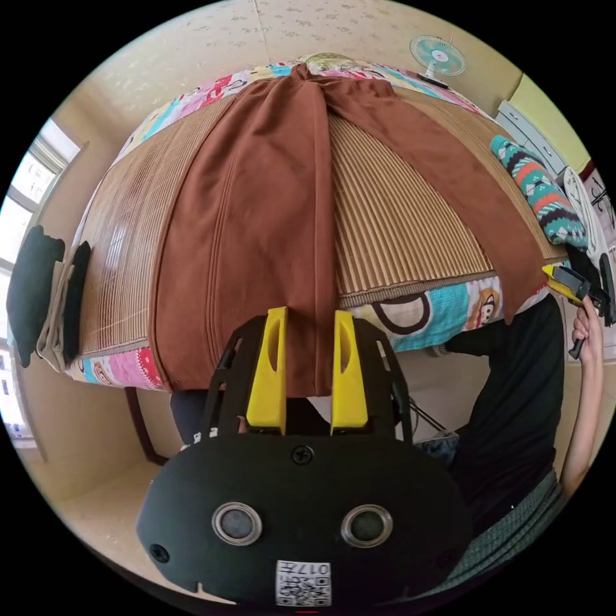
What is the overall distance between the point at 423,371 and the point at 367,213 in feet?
3.261

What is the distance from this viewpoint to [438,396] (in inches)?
33.91

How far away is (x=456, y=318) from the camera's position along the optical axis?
223mm

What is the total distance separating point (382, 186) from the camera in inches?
9.72

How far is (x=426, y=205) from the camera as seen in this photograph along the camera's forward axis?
23.8cm

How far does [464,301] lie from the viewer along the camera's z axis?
8.51 inches

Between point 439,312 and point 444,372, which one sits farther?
point 444,372

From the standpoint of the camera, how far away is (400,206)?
0.238 metres

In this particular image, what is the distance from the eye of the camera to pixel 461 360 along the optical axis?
0.882 meters

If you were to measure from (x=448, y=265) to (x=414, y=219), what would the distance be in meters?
0.089

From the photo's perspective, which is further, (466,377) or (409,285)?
(466,377)

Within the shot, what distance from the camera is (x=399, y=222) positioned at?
232 millimetres

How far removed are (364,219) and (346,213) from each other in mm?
28

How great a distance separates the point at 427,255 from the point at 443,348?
86.4 centimetres

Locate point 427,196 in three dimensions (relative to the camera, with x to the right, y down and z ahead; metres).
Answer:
(0.206, -0.209, 0.241)

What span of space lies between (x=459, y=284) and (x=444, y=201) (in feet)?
0.547

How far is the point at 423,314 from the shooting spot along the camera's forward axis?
0.216 meters

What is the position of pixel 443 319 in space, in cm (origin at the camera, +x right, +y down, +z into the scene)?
(19.2, 0.7, 22.1)

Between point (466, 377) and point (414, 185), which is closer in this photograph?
point (414, 185)

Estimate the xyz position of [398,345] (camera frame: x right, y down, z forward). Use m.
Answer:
(0.123, 0.043, 0.234)

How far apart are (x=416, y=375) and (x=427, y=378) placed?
0.083m
